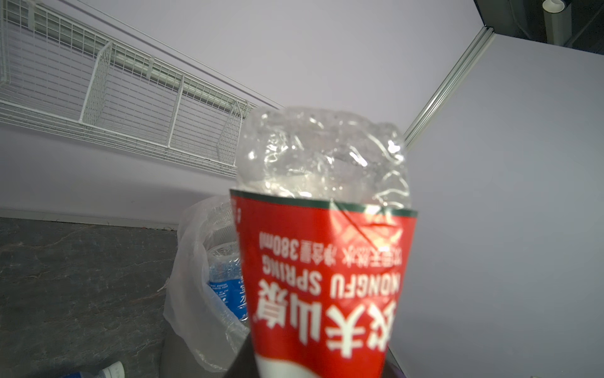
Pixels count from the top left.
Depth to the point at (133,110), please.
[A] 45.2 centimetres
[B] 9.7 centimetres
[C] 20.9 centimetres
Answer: [A] 45.2 centimetres
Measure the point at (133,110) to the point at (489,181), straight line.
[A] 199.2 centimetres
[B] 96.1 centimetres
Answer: [B] 96.1 centimetres
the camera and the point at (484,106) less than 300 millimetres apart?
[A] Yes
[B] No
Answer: [B] No
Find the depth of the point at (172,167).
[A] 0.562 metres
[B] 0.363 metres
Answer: [A] 0.562 metres
